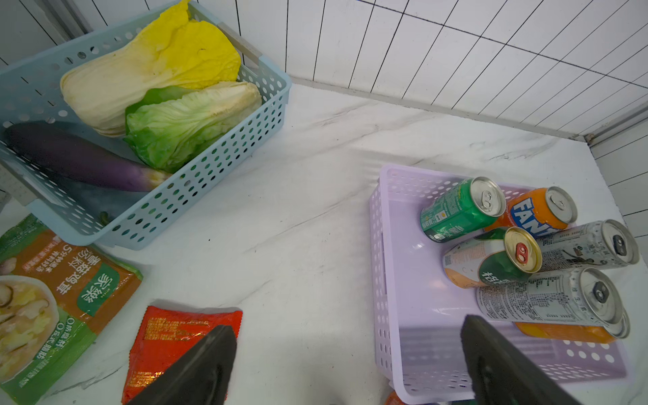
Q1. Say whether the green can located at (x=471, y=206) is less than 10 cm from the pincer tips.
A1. no

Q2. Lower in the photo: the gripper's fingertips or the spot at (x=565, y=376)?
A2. the spot at (x=565, y=376)

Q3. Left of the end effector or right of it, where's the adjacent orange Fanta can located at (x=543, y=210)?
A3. right

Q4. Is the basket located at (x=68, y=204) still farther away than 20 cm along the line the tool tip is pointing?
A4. no

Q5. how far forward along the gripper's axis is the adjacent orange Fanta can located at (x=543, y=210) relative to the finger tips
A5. about 21.2 cm

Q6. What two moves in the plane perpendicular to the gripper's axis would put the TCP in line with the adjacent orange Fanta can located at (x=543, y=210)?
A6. 28.6 cm to the right, 6.1 cm down

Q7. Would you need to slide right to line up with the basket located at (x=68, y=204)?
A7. no

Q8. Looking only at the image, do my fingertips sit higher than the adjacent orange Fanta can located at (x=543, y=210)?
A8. no

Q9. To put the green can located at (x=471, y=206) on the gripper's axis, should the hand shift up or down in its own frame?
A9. down

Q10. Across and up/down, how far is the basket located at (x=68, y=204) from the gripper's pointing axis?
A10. 28.6 cm to the left, 2.4 cm down

